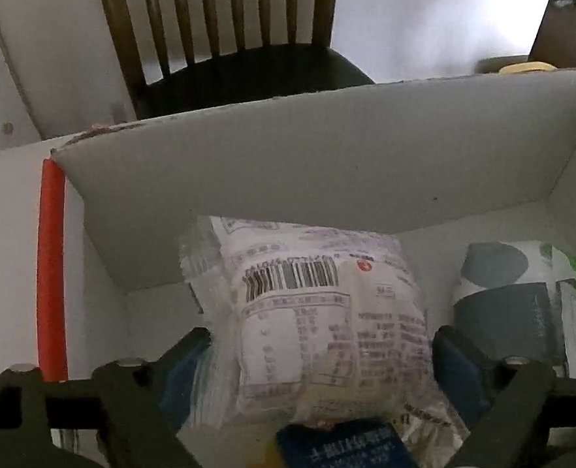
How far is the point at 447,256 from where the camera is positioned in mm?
271

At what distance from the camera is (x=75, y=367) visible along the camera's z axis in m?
0.14

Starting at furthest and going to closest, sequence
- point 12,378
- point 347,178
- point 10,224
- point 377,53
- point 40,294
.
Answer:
point 377,53 → point 10,224 → point 347,178 → point 40,294 → point 12,378

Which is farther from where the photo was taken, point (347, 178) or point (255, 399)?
point (347, 178)

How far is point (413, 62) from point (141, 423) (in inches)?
47.97

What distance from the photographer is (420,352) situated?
0.429ft

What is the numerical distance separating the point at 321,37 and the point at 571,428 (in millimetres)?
972

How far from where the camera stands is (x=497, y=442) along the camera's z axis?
69 mm

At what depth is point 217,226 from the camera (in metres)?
0.15

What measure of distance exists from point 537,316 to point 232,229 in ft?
0.49

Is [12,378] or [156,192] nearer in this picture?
[12,378]

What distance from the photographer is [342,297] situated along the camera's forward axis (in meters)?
0.13

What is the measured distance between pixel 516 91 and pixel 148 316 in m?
0.22

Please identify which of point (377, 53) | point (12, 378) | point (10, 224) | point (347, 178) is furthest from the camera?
point (377, 53)

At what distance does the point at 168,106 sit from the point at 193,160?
2.304 feet

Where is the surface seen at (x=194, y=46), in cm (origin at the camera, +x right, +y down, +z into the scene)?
(-18.6, -36.5, 89.7)

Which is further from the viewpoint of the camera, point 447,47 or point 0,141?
point 447,47

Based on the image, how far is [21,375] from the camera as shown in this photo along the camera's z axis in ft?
0.29

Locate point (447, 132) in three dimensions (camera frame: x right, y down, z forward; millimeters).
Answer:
(75, -48, 220)

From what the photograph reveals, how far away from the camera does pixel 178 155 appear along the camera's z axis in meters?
0.19

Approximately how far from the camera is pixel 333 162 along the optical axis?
219 millimetres

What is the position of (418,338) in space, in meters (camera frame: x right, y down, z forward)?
(0.036, 0.029, 0.131)
